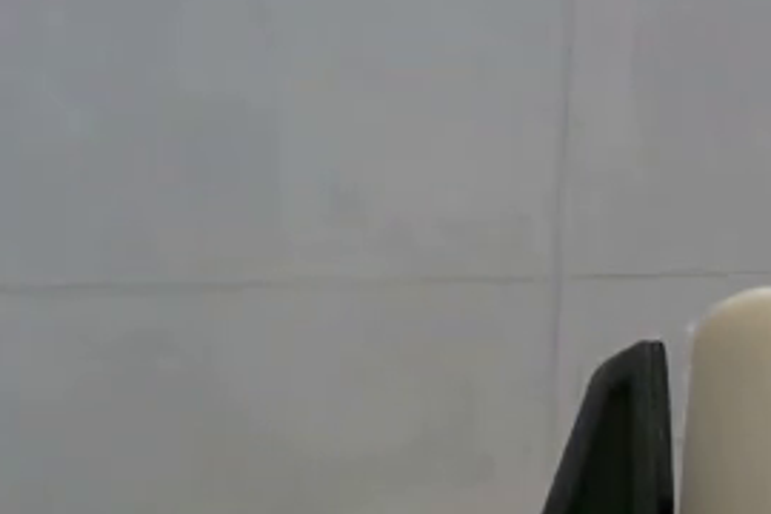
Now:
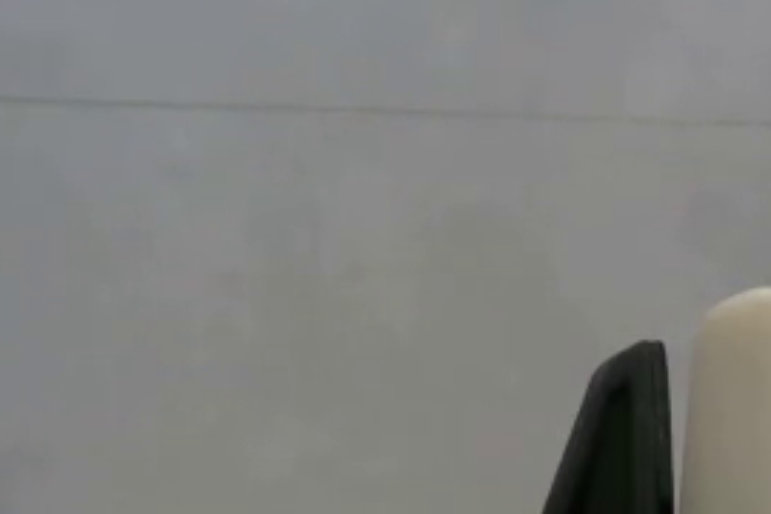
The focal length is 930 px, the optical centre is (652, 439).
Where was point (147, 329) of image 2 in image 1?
out of view
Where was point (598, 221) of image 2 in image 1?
[337, 380]
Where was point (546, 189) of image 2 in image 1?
[285, 355]
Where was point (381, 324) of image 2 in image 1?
[114, 497]
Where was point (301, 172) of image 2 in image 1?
[20, 354]
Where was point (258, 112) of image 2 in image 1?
out of view
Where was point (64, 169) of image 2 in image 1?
out of view
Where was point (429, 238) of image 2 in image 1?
[165, 409]
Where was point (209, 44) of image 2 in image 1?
out of view
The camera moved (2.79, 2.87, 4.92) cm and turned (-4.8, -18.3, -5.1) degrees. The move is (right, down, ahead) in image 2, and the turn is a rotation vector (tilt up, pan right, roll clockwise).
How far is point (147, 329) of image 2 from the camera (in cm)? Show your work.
Same point in image 1: out of view, so can't triangulate
Depth ≈ 44.3 cm
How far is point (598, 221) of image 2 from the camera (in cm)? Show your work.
Same point in image 1: (337, 380)
Lens distortion: small
Corrected for the turn = (337, 380) rotated by (4.8, 18.3, 5.1) degrees = (653, 292)
Disparity in y = 292 - 221 = 71 px
Pixels from centre = 292 - 439 = -147 px
Depth = (focal length · move down - pixels from centre · move ahead) / disparity = (930 · 2.87 - (-147) · 4.92) / 71 = (2669.1 - (-723.24)) / 71 = 3392.34 / 71 = 47.8 cm
